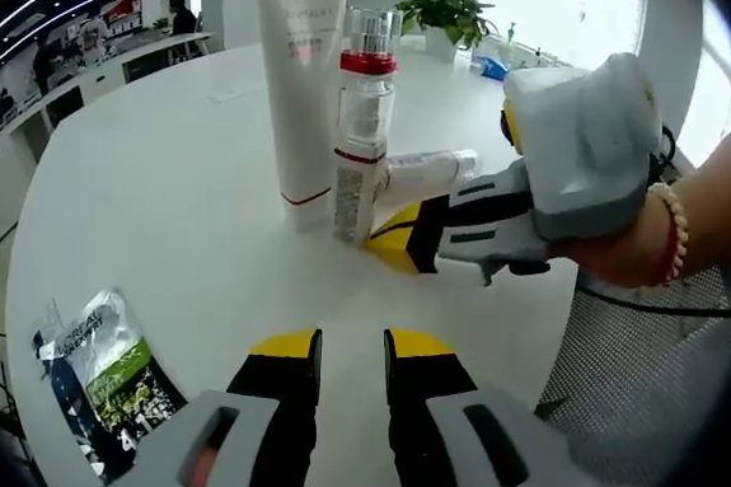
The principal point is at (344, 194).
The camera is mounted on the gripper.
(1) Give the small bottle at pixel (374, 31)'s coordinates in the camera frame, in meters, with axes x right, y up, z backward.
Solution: (0.018, 0.119, -0.155)
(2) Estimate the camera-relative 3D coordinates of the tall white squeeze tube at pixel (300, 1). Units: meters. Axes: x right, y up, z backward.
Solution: (-0.025, 0.106, -0.108)
